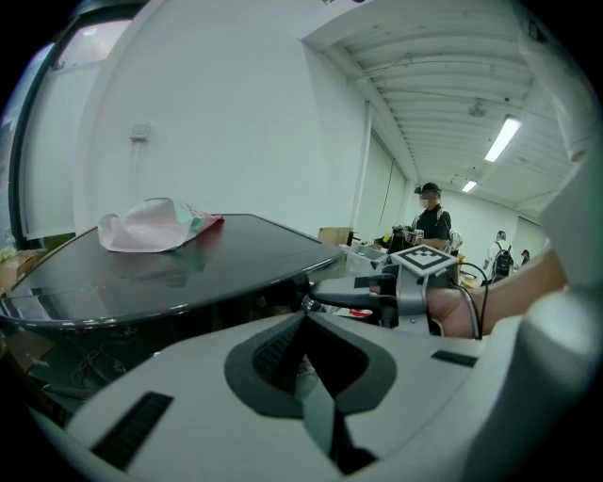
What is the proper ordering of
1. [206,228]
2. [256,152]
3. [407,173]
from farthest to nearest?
[407,173] > [256,152] > [206,228]

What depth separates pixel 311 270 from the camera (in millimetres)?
183

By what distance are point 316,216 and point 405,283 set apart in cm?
122.0

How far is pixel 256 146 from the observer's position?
2.492 feet

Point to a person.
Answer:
[431, 220]

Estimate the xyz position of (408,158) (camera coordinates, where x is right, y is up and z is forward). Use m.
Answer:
(2.621, 2.057, 2.691)

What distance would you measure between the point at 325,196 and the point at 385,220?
2.527 metres

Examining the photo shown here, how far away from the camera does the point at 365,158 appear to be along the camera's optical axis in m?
1.538

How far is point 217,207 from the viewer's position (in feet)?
2.409

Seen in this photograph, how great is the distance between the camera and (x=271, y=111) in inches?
28.56

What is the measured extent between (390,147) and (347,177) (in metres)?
1.947

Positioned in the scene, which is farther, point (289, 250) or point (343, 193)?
point (343, 193)

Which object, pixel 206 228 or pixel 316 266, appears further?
pixel 206 228

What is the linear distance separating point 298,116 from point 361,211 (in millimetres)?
1689

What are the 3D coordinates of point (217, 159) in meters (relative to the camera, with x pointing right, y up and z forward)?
(-0.460, 0.455, 0.646)

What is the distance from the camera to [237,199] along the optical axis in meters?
0.801

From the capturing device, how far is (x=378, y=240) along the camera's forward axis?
3123mm

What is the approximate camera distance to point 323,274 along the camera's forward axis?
0.207 m
